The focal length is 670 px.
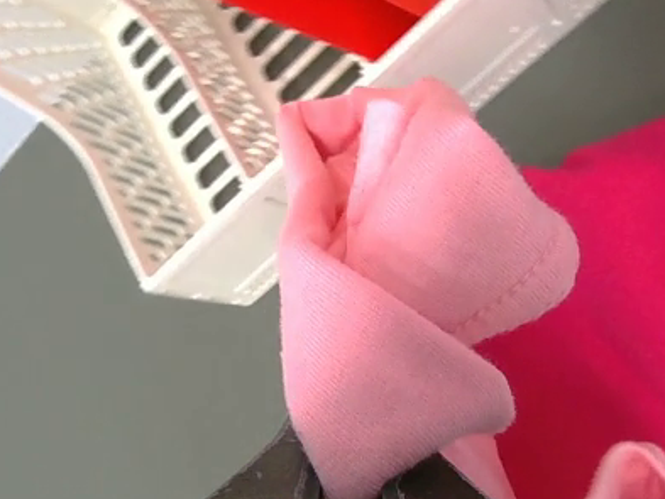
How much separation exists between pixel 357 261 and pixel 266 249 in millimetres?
273

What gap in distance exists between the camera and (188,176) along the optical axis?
17.93 inches

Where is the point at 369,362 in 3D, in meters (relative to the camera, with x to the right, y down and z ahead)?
(0.005, 0.016, 0.094)

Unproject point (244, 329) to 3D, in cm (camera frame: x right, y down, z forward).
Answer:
(-5.6, 5.1, 42.6)

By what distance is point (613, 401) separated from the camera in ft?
0.919

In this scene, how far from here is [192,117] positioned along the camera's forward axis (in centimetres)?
47.0

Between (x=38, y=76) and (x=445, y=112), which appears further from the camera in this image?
(x=38, y=76)

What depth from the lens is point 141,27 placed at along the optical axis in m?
0.499

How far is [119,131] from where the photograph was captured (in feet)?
1.437

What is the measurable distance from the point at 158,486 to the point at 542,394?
27.5 centimetres

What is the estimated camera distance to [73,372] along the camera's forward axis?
0.499m

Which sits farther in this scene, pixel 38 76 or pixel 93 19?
pixel 93 19

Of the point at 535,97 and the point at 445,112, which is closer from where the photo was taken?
the point at 445,112

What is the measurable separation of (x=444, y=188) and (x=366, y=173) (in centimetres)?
1.7

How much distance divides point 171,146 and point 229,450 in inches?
8.20

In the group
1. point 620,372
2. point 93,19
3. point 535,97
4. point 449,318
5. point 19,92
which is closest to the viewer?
point 449,318

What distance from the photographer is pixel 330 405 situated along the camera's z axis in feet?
0.305

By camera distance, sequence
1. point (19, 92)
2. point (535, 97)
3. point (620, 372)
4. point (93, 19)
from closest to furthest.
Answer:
point (620, 372)
point (535, 97)
point (19, 92)
point (93, 19)

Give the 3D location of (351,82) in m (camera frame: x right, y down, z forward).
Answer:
(0.012, -0.098, 0.401)

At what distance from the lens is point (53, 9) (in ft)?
1.547

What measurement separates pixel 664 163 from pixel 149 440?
35.9 centimetres

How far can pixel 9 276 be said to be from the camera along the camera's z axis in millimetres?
553

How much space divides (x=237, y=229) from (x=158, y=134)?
15.7cm
